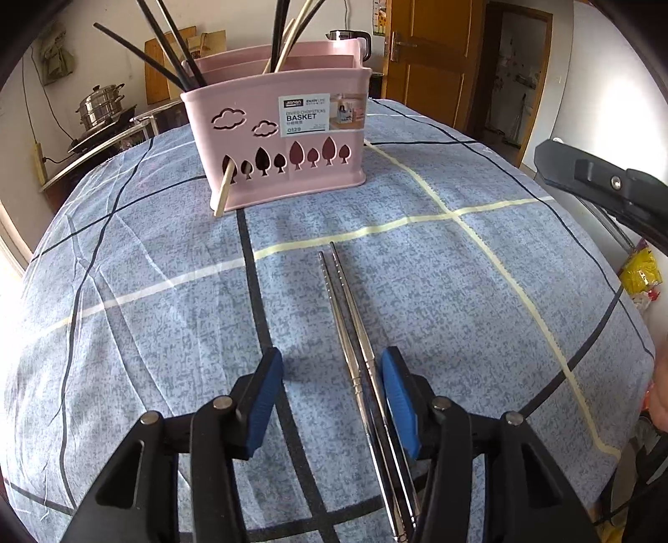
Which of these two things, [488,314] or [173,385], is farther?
[488,314]

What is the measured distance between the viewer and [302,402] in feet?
0.361

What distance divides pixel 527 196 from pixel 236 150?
1.037ft

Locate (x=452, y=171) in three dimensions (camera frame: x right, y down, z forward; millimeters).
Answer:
(137, -131, 245)

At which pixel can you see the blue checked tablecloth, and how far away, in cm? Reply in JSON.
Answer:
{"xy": [146, 334], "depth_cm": 12.7}

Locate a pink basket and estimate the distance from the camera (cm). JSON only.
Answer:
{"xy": [292, 138], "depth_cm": 17.4}

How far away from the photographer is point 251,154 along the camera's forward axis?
0.176 meters

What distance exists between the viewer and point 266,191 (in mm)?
203

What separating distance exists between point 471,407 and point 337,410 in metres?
0.068

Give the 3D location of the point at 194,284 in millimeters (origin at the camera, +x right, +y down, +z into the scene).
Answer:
(-88, -2, 150)

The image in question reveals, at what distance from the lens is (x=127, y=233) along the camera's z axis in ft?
0.612

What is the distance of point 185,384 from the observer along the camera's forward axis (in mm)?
112

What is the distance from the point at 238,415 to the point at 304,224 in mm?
144

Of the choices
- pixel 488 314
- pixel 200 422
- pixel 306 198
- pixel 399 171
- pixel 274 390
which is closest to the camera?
pixel 200 422

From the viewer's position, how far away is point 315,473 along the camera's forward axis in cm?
9.0

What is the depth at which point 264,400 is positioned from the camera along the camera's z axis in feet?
0.282

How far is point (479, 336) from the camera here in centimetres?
12.9

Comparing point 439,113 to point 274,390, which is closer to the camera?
point 274,390
